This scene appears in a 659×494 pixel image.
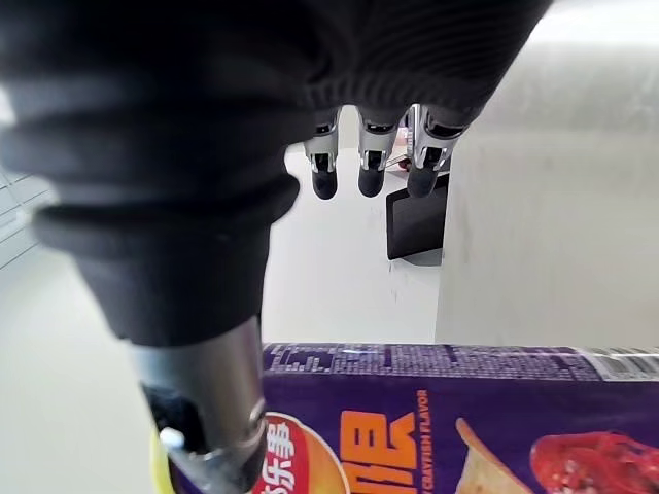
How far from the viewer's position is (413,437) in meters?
0.090

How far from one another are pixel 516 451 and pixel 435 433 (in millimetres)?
22

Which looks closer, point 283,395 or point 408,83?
point 408,83

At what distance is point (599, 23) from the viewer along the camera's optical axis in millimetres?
183

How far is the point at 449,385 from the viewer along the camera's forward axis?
96mm

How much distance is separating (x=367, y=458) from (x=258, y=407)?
0.037 meters

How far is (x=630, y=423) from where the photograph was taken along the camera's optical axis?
0.280 ft

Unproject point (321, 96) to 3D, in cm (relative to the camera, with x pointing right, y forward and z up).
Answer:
(0.0, 6.6, 3.4)

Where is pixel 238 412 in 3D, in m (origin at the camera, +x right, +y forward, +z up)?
(-0.019, 0.072, -0.035)

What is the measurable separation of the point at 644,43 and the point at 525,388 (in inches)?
8.40

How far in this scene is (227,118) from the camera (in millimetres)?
47

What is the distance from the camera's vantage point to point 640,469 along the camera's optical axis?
3.18 inches

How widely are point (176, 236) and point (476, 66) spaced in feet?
0.227

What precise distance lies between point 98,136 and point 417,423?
9.9cm

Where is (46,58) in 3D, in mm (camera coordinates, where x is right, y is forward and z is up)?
(-35, 39, 25)

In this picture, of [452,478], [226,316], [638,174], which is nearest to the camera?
[226,316]

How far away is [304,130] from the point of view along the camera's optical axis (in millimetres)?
61

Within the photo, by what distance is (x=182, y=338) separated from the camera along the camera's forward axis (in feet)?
0.197

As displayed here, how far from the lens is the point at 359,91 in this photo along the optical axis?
0.069 meters

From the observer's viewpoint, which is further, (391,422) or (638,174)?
(638,174)

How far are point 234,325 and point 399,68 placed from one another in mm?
63

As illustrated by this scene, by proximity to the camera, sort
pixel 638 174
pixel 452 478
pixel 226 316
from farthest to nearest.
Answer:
pixel 638 174, pixel 452 478, pixel 226 316
